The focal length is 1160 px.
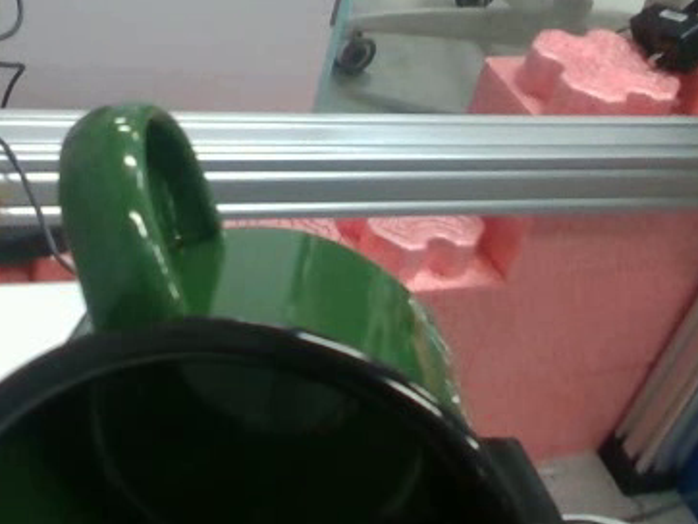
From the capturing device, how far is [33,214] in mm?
830

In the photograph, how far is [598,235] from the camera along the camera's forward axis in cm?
117.9

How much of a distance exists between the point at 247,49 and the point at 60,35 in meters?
0.17

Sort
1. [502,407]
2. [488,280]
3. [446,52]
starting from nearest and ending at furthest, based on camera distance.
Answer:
[488,280] < [502,407] < [446,52]

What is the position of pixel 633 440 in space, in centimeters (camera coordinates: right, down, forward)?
(34.5, 21.8, 144.8)

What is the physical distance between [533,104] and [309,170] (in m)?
0.32

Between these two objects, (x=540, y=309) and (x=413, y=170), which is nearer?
(x=413, y=170)

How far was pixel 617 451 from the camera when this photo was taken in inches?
58.00

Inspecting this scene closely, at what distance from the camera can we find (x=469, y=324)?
121.5 cm

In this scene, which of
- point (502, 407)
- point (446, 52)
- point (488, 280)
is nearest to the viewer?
point (488, 280)

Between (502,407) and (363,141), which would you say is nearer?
(363,141)

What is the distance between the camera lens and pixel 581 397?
1.39 meters

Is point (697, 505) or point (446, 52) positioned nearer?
point (697, 505)

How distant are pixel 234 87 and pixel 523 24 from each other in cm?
112.6

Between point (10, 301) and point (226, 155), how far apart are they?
0.26 metres

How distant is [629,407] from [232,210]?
732 millimetres

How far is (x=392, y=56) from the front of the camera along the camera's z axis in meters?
2.26

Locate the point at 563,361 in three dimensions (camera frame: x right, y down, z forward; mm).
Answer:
(239, 111, 1318)

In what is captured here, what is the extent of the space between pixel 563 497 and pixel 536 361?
0.23 meters

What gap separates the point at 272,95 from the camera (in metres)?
1.13

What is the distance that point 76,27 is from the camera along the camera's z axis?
1013mm

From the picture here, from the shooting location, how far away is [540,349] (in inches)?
50.67

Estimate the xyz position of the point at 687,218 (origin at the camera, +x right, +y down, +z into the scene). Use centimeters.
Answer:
(34.1, -4.4, 121.3)
